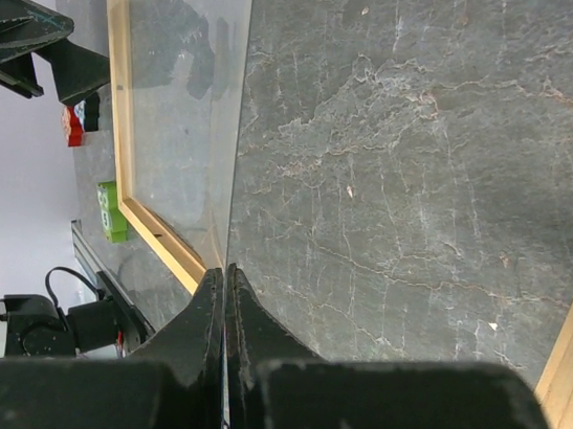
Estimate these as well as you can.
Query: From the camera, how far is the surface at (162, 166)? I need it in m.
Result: It's 0.389 meters away.
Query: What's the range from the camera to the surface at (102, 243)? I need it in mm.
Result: Looks like 631 millimeters.
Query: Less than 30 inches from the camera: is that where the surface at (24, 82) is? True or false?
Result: True
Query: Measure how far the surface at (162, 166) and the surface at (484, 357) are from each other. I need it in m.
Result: approx 0.298 meters
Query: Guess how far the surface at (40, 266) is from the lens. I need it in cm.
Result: The depth is 81.2 centimeters.
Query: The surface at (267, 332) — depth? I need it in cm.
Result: 9.1 centimeters or so.
